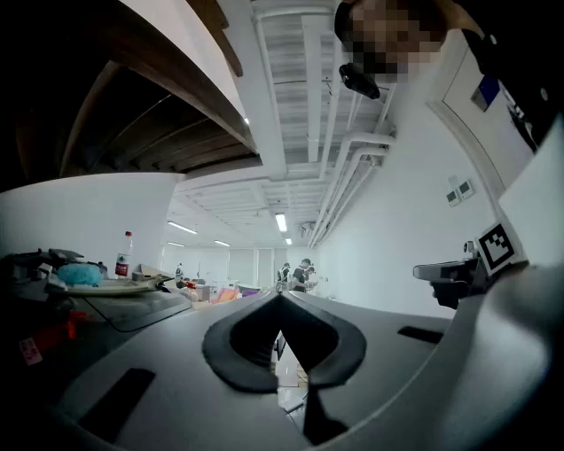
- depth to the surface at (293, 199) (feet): 9
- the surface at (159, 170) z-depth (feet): 4
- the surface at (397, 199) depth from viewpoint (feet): 3
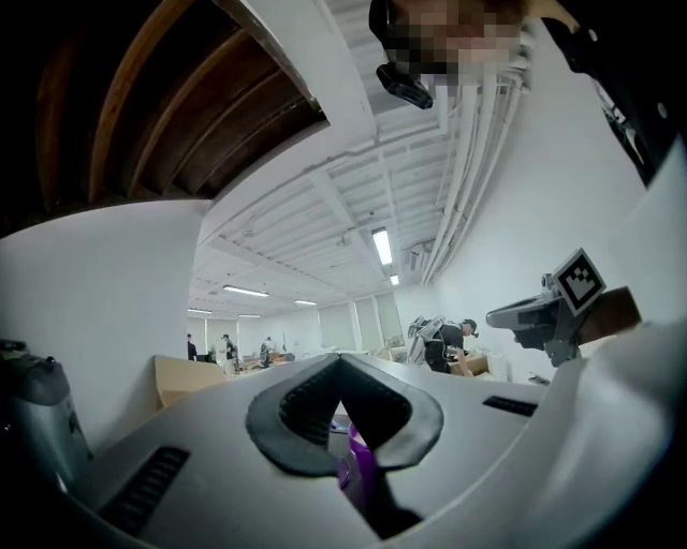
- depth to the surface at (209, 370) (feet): 3
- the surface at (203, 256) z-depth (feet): 7
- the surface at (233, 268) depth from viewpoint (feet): 9
